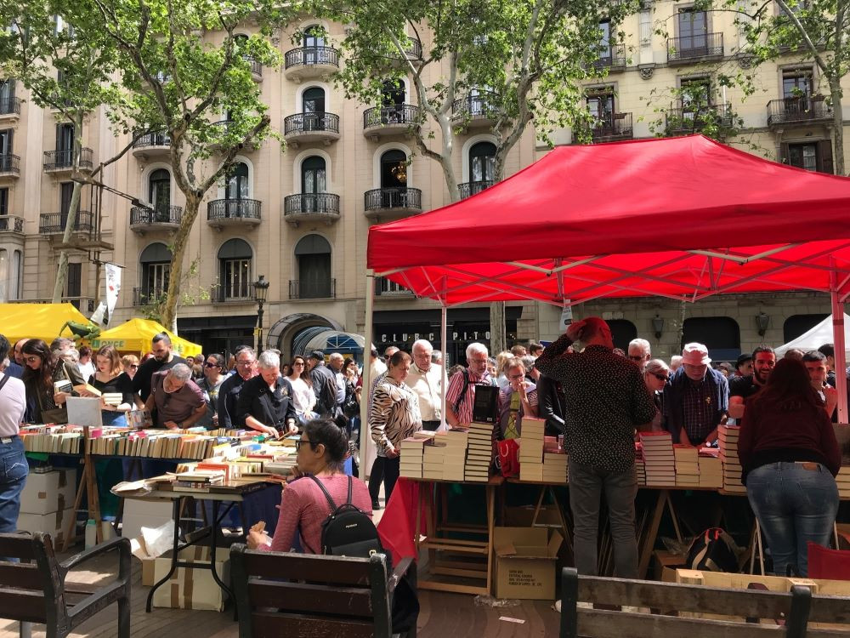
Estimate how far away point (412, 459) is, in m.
4.84
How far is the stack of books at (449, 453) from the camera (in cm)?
478.9
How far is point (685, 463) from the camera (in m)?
4.54
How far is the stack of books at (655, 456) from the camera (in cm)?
456.2
